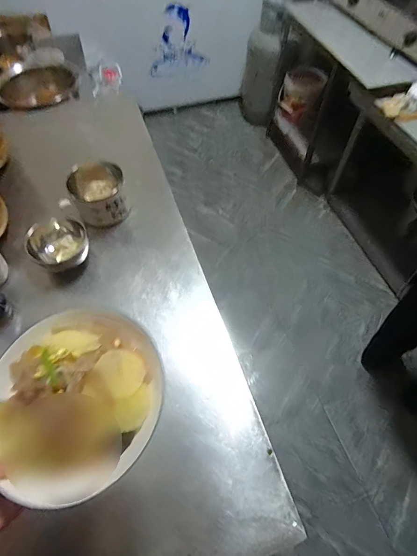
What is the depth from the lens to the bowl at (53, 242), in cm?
75.5
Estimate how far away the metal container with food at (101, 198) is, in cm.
82.5
